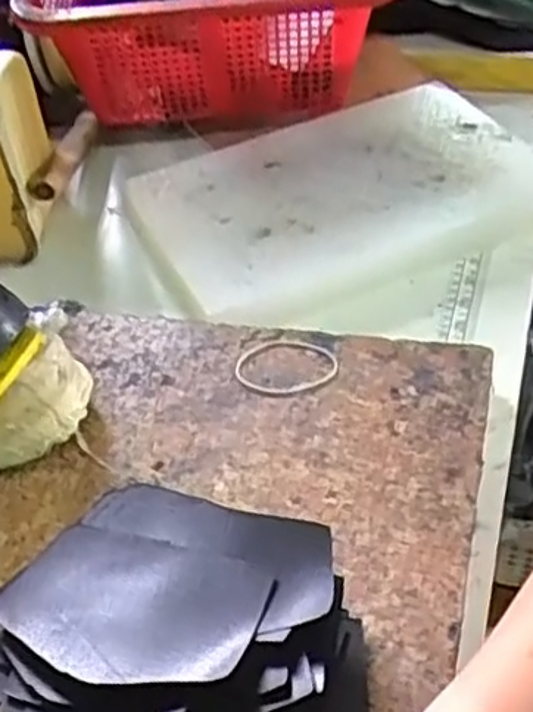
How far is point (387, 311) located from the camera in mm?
636

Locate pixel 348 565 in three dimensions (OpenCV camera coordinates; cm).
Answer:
(4.2, 10.6, 44.3)

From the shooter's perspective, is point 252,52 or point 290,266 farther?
point 252,52

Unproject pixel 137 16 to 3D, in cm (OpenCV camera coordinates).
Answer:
(-9.3, -24.0, 68.3)

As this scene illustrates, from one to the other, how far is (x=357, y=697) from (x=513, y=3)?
0.69m

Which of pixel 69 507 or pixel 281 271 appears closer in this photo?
pixel 69 507

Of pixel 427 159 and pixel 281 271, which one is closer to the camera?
pixel 281 271

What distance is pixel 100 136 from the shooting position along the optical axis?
811 millimetres

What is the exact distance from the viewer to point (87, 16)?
26.31 inches

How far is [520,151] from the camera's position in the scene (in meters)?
0.72

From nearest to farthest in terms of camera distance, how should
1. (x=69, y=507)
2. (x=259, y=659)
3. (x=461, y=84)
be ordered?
(x=259, y=659), (x=69, y=507), (x=461, y=84)

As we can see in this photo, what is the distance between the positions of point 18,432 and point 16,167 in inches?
9.94

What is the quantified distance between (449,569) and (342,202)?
1.063ft

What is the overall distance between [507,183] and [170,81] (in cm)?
27.9

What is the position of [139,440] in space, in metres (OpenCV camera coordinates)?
(-0.074, 0.049, 0.519)

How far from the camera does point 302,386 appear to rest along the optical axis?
540mm

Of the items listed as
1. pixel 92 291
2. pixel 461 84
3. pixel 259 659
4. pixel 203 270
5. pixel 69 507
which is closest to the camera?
pixel 259 659

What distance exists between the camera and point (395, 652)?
40.3cm

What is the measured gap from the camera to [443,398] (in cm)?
52.4

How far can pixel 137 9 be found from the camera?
67.5 cm

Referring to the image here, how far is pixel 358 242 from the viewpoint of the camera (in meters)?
0.65

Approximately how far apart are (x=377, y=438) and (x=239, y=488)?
8.4 cm

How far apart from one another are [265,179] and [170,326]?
7.29 inches
